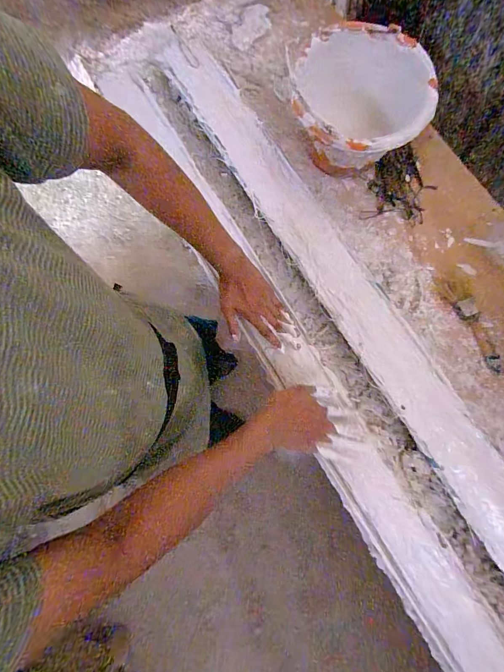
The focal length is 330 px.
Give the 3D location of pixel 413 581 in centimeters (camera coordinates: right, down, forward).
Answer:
(26.1, 39.2, 52.5)

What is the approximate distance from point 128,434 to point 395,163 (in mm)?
728

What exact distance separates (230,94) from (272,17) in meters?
0.269

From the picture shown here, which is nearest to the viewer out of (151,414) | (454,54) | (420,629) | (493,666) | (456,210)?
(151,414)

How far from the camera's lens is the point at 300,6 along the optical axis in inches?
30.05

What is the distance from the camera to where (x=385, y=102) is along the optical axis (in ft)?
1.986

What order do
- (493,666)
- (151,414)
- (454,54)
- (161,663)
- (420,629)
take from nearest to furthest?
1. (161,663)
2. (151,414)
3. (493,666)
4. (420,629)
5. (454,54)

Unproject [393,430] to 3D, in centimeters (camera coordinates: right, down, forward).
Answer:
(25.9, 16.9, 58.8)

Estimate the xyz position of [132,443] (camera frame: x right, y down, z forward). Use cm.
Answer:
(-13.6, 12.3, 38.7)

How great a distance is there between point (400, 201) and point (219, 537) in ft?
2.301

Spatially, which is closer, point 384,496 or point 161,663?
point 161,663

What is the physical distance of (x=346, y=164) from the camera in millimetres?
641

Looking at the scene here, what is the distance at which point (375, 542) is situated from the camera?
546mm

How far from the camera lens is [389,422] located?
1.934ft

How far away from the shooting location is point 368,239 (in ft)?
2.199

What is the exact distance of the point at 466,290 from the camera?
0.636 meters

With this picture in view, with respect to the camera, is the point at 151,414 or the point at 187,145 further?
the point at 187,145

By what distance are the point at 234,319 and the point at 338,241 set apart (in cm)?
24.6

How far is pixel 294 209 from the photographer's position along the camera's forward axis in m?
0.634

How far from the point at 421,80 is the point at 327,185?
0.227 meters

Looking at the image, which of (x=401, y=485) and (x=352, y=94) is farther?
(x=352, y=94)

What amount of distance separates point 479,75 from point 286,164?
961mm

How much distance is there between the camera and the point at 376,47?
573 millimetres
